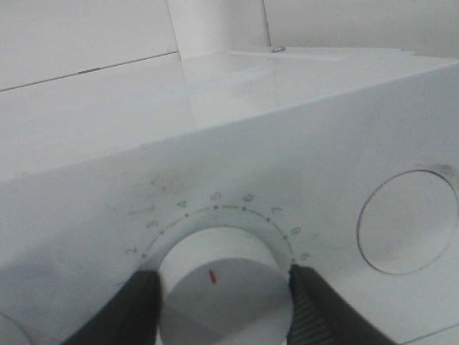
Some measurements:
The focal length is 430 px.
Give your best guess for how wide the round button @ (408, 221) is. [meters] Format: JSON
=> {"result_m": 0.03}
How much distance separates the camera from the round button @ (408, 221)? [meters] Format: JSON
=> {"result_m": 0.13}
